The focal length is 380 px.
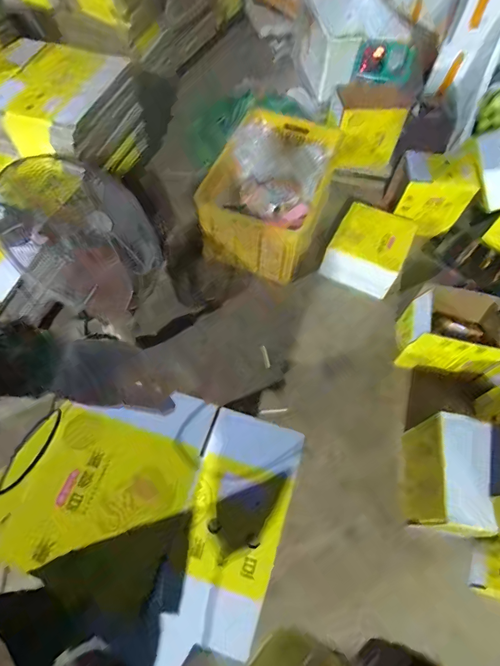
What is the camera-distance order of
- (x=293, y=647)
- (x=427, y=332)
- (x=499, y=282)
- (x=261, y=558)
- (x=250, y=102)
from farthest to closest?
1. (x=250, y=102)
2. (x=499, y=282)
3. (x=427, y=332)
4. (x=261, y=558)
5. (x=293, y=647)

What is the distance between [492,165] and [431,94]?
3.173 feet

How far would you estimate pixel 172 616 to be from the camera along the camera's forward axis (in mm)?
594

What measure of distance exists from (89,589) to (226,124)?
199.2 centimetres

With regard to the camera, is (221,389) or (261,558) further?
(221,389)

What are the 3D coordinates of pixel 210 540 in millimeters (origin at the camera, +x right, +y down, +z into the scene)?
(-66, 352, 646)

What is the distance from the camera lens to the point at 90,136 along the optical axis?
133.6 centimetres

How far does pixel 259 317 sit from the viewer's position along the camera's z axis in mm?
1479

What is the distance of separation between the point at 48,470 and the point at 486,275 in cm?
154.6

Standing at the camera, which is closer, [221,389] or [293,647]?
[293,647]

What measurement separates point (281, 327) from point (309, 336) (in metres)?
0.11

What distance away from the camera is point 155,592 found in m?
0.61

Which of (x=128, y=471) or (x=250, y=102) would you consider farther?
(x=250, y=102)

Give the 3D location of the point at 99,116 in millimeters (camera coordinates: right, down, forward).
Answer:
(-529, -762, 1344)

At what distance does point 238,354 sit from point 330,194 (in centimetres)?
95.7

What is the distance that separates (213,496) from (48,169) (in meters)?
1.24

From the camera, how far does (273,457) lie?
2.303 ft

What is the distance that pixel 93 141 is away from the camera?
4.450 feet

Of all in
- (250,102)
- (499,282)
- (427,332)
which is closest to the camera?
(427,332)

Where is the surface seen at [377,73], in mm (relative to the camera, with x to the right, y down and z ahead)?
(569, -1157, 1701)

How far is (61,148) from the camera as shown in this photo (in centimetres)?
129.0

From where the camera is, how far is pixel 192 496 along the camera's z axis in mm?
665

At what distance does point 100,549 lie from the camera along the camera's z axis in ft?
2.08
